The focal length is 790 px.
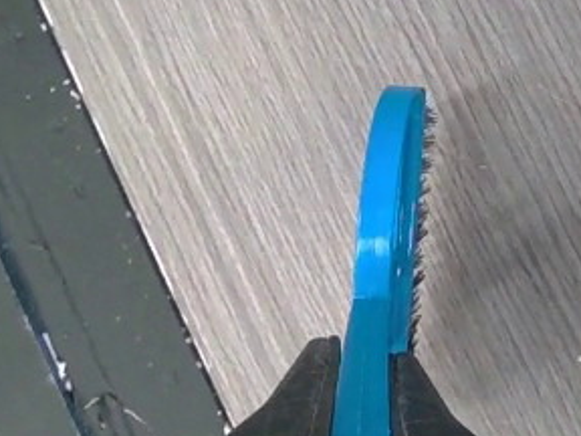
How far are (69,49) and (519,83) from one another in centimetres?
16.7

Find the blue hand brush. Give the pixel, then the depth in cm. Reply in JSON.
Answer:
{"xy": [390, 188], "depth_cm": 15.6}

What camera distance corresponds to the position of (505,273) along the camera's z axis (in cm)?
25.2

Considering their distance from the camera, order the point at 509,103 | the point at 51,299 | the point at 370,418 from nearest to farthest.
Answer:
the point at 370,418 < the point at 509,103 < the point at 51,299

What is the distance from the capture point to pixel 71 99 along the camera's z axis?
12.17 inches

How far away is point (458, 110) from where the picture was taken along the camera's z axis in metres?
0.255

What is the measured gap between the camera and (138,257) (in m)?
0.302

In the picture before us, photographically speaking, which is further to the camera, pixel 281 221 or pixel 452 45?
pixel 281 221

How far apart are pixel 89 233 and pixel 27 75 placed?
6.5cm

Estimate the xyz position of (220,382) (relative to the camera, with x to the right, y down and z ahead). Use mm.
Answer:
(-25, 61, 293)

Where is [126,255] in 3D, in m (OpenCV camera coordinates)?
(-0.061, 0.014, 0.304)

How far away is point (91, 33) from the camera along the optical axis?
0.305 meters

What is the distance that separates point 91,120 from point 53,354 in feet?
0.305

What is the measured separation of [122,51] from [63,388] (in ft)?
0.433

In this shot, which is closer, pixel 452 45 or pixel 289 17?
pixel 452 45

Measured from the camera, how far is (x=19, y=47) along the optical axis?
316 mm

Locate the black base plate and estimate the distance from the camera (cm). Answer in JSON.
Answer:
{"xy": [31, 229], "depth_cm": 31.9}

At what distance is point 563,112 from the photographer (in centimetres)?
24.3

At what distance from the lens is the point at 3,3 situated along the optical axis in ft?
1.042
